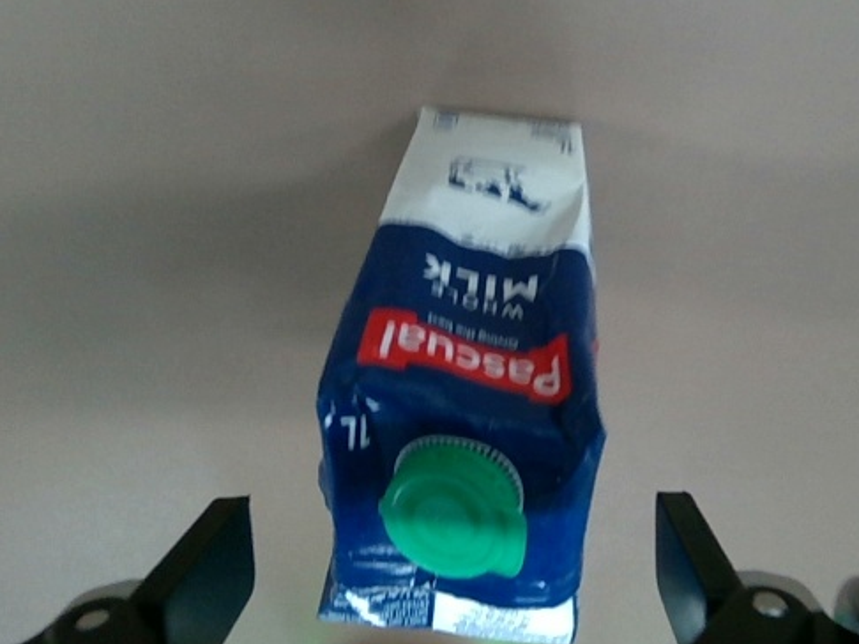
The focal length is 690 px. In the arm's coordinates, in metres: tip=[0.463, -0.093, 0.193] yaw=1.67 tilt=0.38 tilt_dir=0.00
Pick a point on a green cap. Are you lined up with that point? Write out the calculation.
Green cap: pixel (453, 517)
Where the gripper would land: (454, 505)
Error right in the picture ≈ 0.000 m
Error up in the picture ≈ 0.005 m
Picture right, in the arm's axes = (cos(yaw), sin(yaw)) = (cos(1.67), sin(1.67)) = (-0.099, 0.995)
Picture up, in the arm's axes = (-sin(yaw), cos(yaw)) = (-0.995, -0.099)
Move = error right × picture right + error up × picture up = 0.000 × (-0.099, 0.995) + 0.005 × (-0.995, -0.099) = (-0.005, 0.000) m
Goal = tip + move = (0.463, -0.093) + (-0.005, 0.000) = (0.458, -0.093) m
Distance to move = √((-0.005)² + 0.000²) = 0.005 m
Lined up (within 0.02 m)? 0.005 < 0.02, so yes
